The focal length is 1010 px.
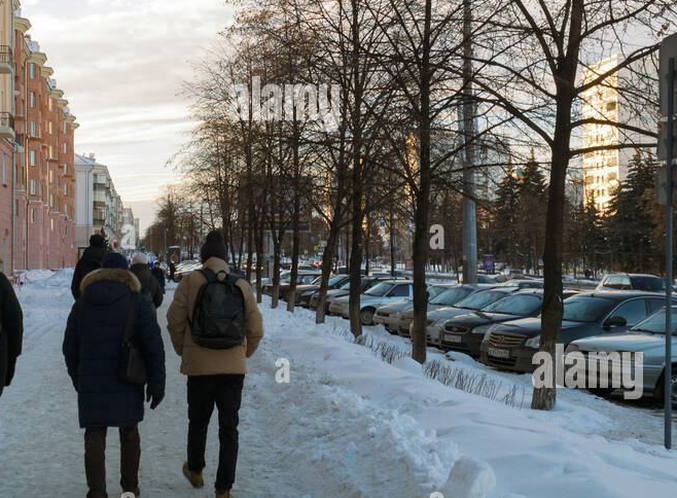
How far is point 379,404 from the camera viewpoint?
1053 cm

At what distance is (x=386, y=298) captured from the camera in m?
33.2

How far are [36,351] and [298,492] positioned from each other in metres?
12.6

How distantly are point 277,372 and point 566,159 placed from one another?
5.57 metres

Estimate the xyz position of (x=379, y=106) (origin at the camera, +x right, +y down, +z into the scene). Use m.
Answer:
(0.77, -2.70, 19.02)

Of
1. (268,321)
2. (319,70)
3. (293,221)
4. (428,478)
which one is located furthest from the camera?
(293,221)

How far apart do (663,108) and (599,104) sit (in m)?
3.30

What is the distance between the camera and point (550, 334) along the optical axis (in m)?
12.3

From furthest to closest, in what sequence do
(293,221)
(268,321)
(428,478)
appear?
(293,221) > (268,321) > (428,478)

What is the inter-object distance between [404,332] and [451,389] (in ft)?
50.8

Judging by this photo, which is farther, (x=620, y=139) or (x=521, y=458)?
(x=620, y=139)

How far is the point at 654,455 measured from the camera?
30.0 ft

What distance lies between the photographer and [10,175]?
57628 mm

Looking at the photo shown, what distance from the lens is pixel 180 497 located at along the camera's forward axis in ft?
24.2

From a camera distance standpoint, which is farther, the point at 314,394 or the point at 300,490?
the point at 314,394

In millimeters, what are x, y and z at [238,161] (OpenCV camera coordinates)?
(-3915, -3425, 39009)

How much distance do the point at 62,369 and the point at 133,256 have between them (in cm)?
292

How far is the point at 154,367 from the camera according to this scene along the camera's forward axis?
6.95 meters

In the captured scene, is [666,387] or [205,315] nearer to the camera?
[205,315]

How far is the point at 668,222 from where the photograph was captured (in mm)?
9670

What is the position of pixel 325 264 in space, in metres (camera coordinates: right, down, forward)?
(-0.34, 0.39, 26.02)

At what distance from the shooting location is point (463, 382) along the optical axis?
47.0 ft

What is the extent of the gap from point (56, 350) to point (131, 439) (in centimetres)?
1285
